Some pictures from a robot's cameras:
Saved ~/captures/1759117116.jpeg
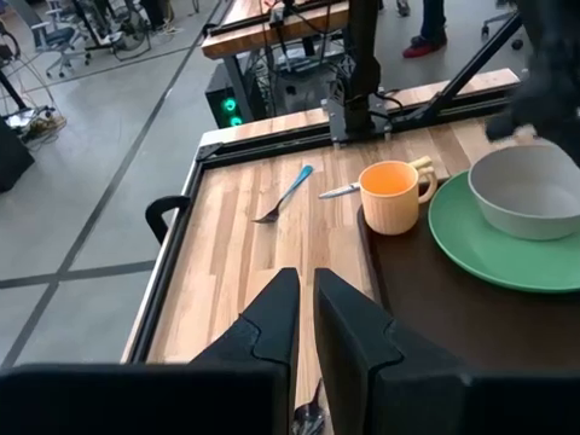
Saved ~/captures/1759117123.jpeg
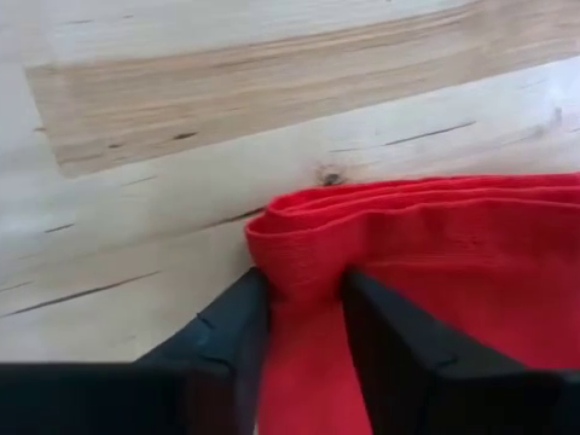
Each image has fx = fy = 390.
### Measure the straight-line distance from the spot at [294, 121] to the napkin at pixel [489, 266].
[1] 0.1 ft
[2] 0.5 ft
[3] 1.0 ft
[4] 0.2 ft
[4]

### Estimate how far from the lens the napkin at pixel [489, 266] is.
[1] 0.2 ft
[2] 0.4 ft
[2]

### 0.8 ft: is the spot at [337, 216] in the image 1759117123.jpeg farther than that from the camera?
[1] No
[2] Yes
[1]

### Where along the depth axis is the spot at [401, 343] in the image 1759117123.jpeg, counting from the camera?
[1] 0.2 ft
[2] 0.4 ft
[1]

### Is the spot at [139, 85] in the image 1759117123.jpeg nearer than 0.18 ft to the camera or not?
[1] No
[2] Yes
[1]

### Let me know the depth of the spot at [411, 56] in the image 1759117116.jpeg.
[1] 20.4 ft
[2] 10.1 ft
[2]

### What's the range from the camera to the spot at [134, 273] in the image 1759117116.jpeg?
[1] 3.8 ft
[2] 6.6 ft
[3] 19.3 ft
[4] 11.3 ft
[2]

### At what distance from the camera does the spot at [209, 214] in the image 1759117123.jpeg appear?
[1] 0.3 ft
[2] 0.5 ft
[1]

